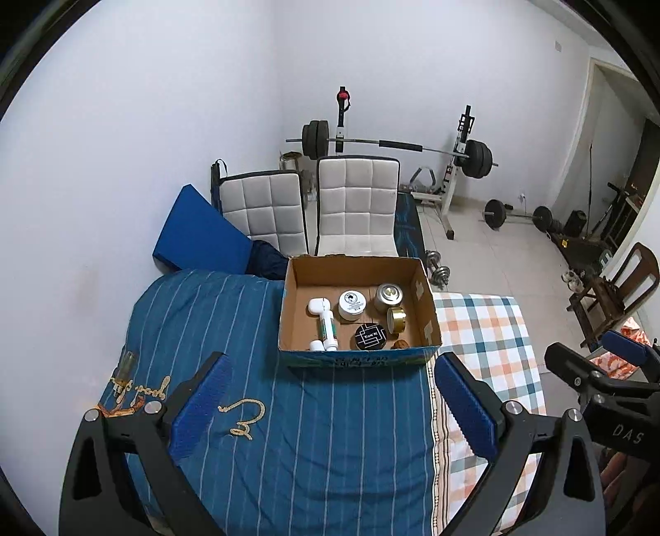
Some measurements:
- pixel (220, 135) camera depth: 35.7 inches
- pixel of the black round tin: (368, 336)
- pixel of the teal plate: no teal plate in this image
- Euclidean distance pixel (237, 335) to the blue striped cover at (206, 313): 4.3 inches
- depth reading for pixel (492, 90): 52.2 inches
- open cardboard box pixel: (425, 304)
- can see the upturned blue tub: no
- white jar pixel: (352, 304)
